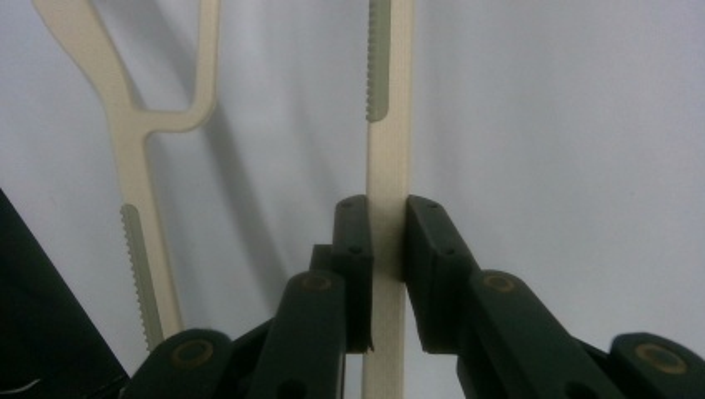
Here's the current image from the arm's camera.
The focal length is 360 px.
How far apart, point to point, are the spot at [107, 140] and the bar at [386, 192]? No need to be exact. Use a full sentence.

distance from the spot at [107, 140] to the bar at [386, 192] is roughly 108mm

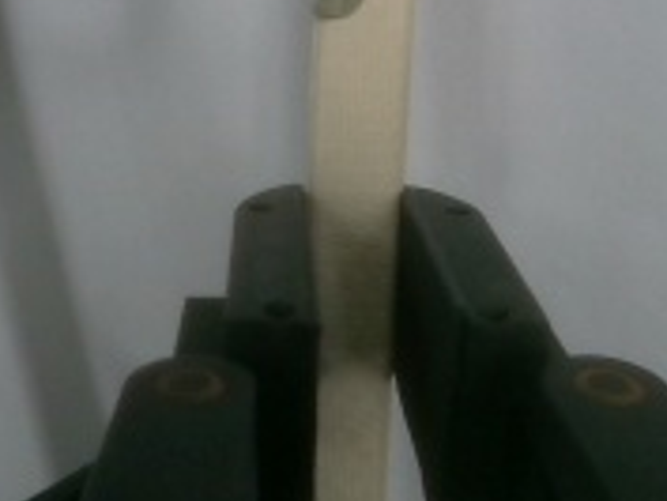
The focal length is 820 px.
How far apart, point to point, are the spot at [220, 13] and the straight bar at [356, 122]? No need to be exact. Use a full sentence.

distance from the spot at [220, 13] to the straight bar at [356, 122] is roughly 44mm

